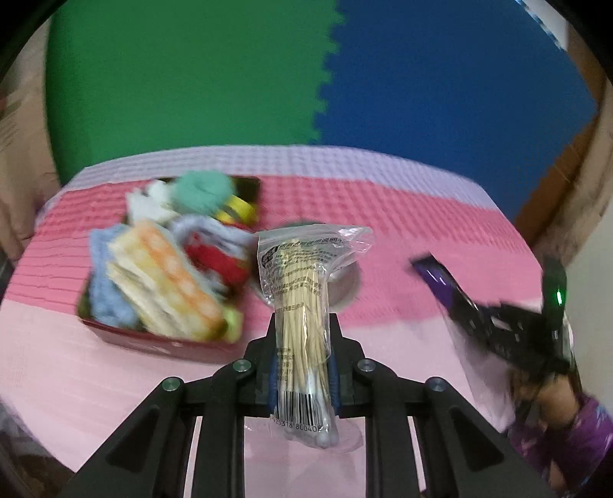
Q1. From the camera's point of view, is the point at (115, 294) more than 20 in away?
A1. Nope.

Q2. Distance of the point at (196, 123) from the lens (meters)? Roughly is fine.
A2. The camera is 0.43 m from the point at (196, 123).

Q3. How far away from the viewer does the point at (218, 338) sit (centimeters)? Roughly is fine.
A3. 19 cm from the camera.

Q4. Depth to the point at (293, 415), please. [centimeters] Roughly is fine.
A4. It's 8 cm away.

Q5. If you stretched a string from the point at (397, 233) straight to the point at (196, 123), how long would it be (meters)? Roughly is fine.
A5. I'd say 0.48 m.

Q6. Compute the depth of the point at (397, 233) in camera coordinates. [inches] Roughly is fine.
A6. Maybe 14 in.

